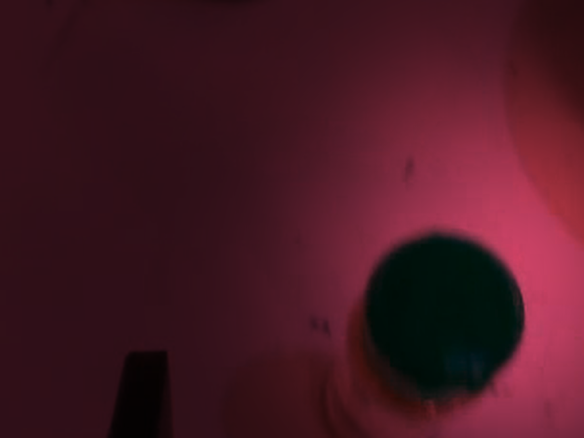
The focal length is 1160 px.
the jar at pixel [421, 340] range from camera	26.8cm.
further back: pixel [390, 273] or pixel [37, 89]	Pixel [37, 89].
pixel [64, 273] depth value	37.0cm.
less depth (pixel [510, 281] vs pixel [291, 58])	Pixel [510, 281].
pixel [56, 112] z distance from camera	39.2cm.
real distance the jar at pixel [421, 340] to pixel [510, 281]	2.5cm.
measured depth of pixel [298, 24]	41.2cm.
